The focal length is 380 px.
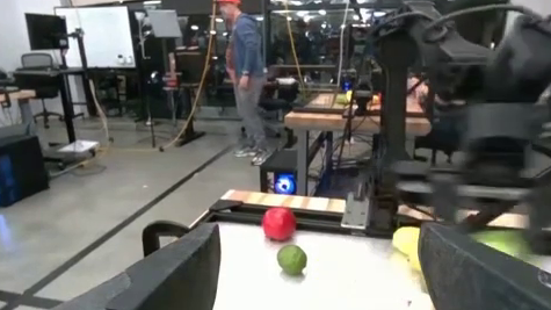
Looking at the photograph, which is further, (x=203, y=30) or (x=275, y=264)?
(x=203, y=30)

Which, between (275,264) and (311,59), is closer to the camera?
(275,264)

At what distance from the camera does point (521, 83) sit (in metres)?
0.36

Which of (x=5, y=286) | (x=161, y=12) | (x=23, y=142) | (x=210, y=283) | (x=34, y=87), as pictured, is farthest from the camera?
(x=161, y=12)

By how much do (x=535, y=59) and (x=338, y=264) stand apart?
0.45 m

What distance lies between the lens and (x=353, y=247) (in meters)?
0.72

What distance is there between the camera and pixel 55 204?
10.007 feet

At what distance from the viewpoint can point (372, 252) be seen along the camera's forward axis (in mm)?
696

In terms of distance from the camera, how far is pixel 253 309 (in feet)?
1.80

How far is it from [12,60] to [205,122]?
2.39m

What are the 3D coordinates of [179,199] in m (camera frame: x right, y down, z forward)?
(-0.800, 0.371, 3.145)

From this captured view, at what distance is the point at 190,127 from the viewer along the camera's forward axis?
5.28 m

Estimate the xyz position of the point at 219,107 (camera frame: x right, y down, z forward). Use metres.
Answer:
(-0.784, -0.668, 5.411)

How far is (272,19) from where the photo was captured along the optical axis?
15.593ft

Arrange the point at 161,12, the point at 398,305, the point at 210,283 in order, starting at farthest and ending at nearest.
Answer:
the point at 161,12, the point at 398,305, the point at 210,283

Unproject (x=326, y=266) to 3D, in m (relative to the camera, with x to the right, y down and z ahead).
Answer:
(0.091, 0.198, 0.656)

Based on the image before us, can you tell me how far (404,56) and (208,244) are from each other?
628 millimetres

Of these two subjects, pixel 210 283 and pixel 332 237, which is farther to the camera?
pixel 332 237

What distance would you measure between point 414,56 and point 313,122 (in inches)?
55.96

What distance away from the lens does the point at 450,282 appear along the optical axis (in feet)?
0.28

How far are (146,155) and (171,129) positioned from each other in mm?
1032

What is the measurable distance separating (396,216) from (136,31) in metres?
4.88

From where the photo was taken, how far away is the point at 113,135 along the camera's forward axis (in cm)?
515.2
